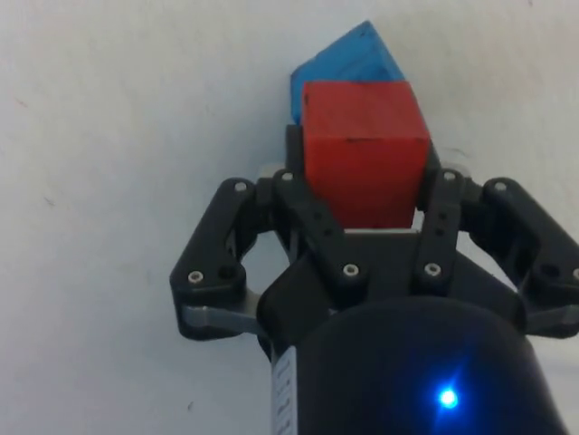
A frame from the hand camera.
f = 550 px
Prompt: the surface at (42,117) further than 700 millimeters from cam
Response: no

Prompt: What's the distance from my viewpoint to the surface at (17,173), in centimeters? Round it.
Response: It's 34 centimeters away.

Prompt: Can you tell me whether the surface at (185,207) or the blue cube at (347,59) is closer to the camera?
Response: The blue cube at (347,59) is closer.

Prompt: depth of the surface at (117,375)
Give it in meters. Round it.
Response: I'd say 0.48 meters.

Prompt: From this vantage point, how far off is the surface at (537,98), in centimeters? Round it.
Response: Depth: 31 centimeters.

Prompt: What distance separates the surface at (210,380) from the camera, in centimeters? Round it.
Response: The depth is 49 centimeters.

